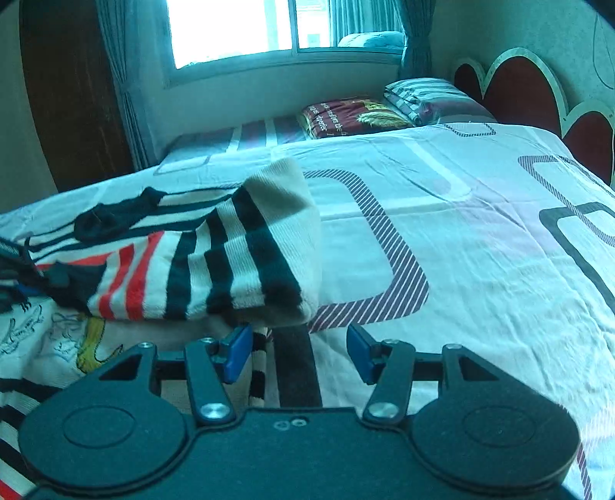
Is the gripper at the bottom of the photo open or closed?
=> Open
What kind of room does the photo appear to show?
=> It appears to be a bedroom.
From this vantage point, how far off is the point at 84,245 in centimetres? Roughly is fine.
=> I'd estimate 30 centimeters.
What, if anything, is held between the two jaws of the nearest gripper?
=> Nothing is held between its jaws.
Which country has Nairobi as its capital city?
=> Kenya
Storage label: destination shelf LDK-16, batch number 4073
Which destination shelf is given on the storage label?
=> LDK-16
